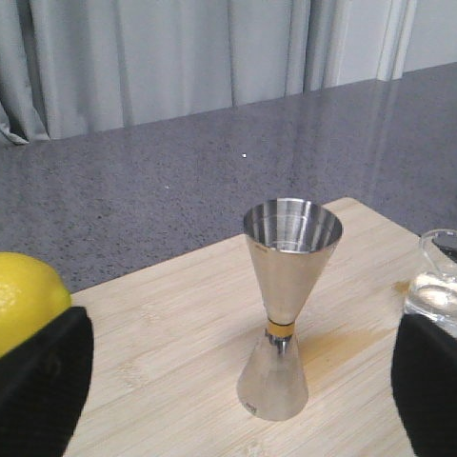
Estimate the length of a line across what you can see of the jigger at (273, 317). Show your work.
Actual size ≈ 12.4 cm
Opposite edges: (253, 414), (298, 199)
Size in pixels = √((298 - 253)² + (414 - 199)²) = 220 px
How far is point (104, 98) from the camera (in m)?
0.648
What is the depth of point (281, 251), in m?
0.200
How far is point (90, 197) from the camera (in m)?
0.489
